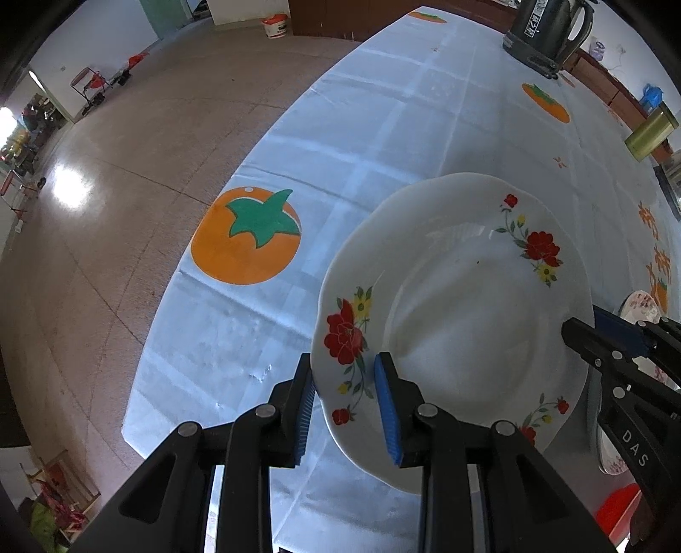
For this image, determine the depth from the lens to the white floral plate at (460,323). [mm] 136 millimeters
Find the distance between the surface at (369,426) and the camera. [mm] 112 millimeters
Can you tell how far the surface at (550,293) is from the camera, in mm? 125 millimeters
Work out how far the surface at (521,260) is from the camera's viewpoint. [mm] 130 millimeters
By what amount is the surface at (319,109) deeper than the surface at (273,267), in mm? 34 millimeters
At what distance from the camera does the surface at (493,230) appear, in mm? 126 millimeters
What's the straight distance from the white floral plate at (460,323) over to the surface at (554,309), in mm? 68 millimeters
